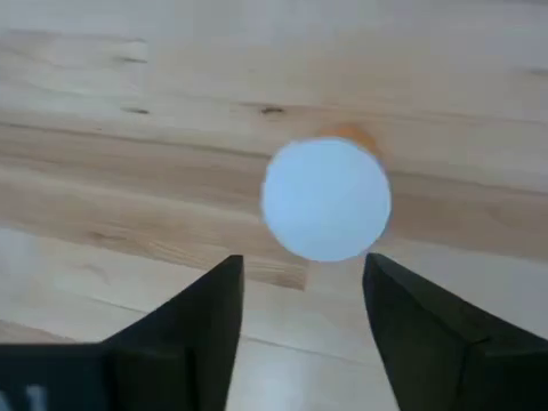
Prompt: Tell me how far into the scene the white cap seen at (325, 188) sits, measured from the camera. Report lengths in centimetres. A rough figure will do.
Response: 13 cm.

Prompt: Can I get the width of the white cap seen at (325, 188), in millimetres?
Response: 44 mm.

